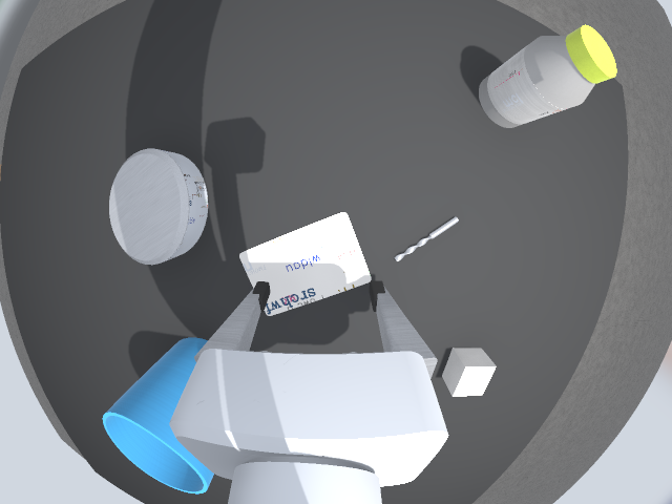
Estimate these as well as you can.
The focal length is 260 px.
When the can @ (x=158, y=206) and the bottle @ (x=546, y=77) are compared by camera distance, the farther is the can.
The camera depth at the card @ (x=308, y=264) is nineteen centimetres.
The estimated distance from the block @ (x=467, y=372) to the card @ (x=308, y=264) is fifteen centimetres.
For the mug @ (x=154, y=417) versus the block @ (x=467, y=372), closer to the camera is the mug.
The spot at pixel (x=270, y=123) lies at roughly seventeen centimetres from the camera.
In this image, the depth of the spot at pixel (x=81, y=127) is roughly seventeen centimetres.
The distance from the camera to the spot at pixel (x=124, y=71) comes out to fifteen centimetres.
